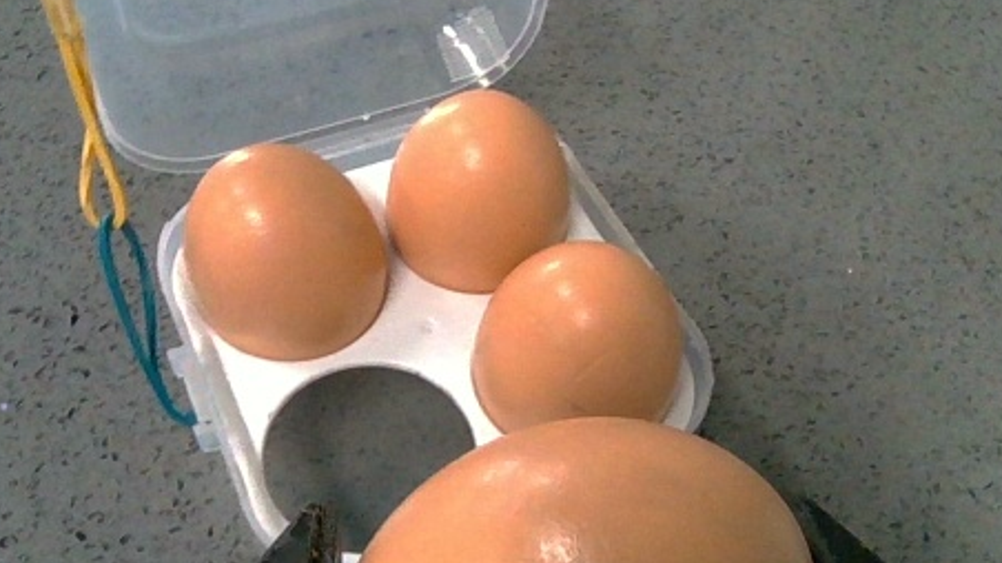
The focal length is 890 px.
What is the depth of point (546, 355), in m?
0.165
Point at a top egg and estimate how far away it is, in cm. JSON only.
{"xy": [287, 247], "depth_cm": 17.0}
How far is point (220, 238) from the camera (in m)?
0.170
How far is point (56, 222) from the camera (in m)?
0.236
